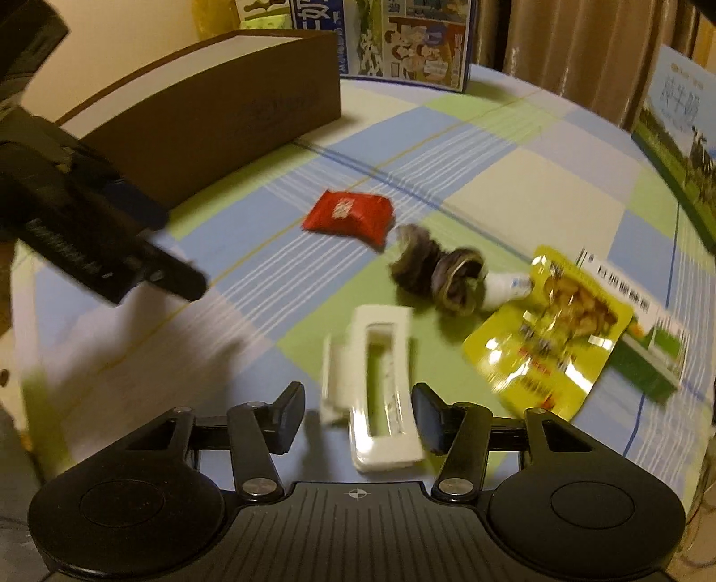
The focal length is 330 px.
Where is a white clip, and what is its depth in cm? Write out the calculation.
Position in the image: (376, 324)
Edge pixels: (322, 392), (408, 384)
Apparent size = sqrt((408 - 322)^2 + (392 - 384)^2) = 86 px
Actual size ≈ 3.6 cm
Depth = focal length * actual size / apparent size = 330 * 3.6 / 86 = 13.8 cm
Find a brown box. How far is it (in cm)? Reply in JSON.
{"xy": [217, 120], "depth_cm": 26.3}
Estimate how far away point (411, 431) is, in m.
0.126
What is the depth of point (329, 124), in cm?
36.2
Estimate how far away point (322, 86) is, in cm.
31.9
